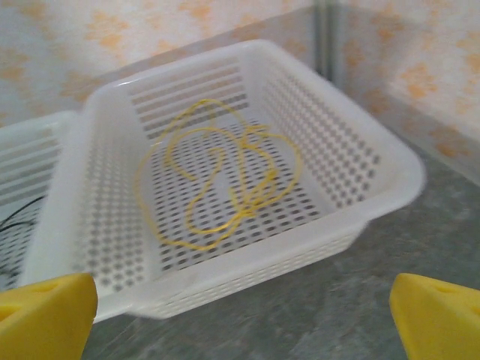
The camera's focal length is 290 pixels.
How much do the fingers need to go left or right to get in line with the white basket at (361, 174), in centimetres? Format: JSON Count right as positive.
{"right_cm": 10.0}
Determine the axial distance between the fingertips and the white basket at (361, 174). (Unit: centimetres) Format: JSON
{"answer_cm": 15.7}
